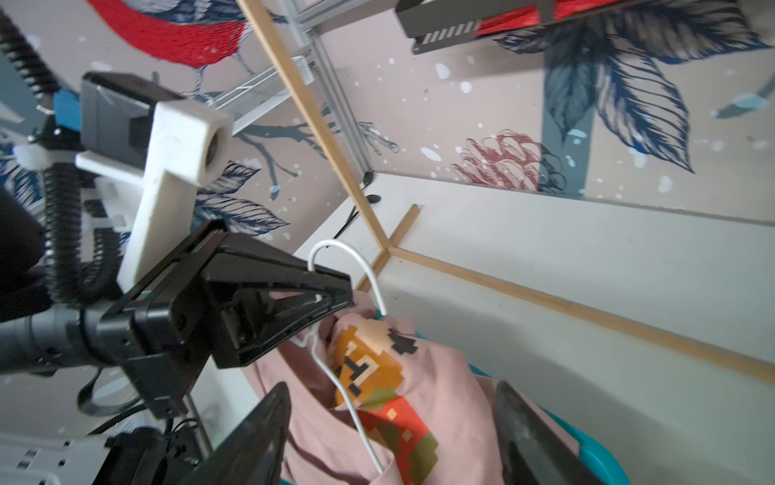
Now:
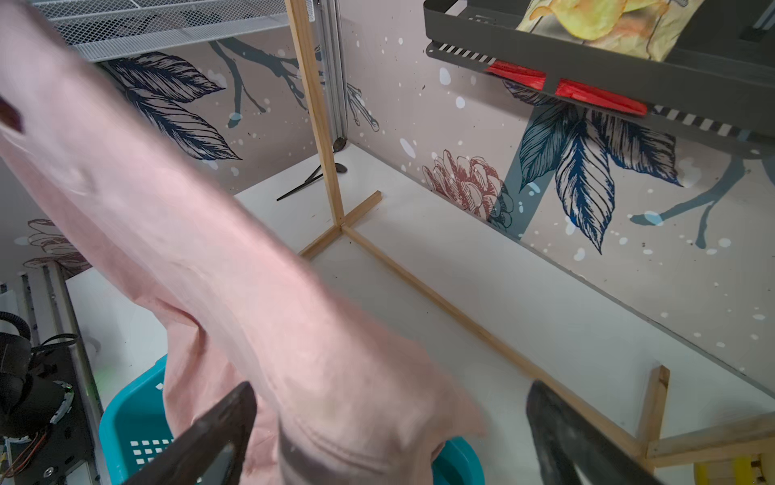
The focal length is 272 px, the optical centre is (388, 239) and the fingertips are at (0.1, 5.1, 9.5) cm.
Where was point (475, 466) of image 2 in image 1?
[612, 465]
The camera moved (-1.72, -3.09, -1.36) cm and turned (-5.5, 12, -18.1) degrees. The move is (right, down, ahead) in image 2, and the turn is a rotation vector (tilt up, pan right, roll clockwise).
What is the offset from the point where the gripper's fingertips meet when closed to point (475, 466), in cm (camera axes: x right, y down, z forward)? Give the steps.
In image 1: (612, 465)
Lens distortion: small, but non-square pixels can throw off triangulation
Depth by eye ≈ 27.4 cm
Right of the camera ≈ 8.7 cm
Down from the camera ≈ 21.4 cm
Offset = (right, down, depth) - fingertips = (8.7, 21.4, 27.4) - (0.1, 5.1, 9.5) = (8.6, 16.3, 17.9) cm
Would the fingertips close on that exact spot? no
